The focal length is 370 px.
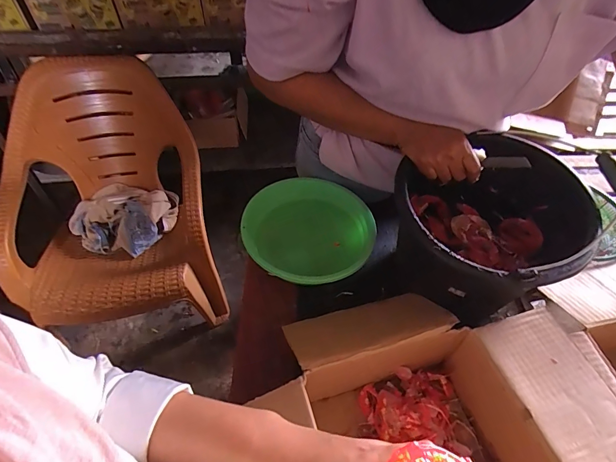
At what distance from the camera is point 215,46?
106.7cm

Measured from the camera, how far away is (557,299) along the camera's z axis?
0.553 metres

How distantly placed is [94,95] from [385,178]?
0.980 metres

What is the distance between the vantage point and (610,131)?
182.5 cm

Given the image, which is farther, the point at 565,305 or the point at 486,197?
the point at 486,197

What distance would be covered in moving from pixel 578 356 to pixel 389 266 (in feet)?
0.972

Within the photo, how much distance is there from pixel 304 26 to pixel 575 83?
1.665 m

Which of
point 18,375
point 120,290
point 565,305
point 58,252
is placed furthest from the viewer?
point 58,252

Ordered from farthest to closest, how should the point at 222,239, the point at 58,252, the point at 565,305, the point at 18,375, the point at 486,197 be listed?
the point at 222,239, the point at 58,252, the point at 486,197, the point at 565,305, the point at 18,375

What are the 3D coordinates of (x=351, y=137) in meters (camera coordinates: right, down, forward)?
(0.074, -0.159, 0.623)

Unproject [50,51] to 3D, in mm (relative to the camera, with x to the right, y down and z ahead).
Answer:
(-742, -517, 1060)

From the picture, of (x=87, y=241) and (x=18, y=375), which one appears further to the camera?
(x=87, y=241)

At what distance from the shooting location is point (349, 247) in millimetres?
688

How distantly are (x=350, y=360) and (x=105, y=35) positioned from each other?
1157 millimetres

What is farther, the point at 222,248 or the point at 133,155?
the point at 222,248

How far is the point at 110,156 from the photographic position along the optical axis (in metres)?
1.234

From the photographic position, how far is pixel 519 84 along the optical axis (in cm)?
46.6

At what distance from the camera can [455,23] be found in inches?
15.66

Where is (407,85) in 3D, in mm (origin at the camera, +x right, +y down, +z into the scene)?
(124, -180, 456)

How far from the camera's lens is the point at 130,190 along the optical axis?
126.8 centimetres

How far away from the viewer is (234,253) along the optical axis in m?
1.480

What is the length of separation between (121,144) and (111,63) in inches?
9.65

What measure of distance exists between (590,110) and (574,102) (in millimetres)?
98
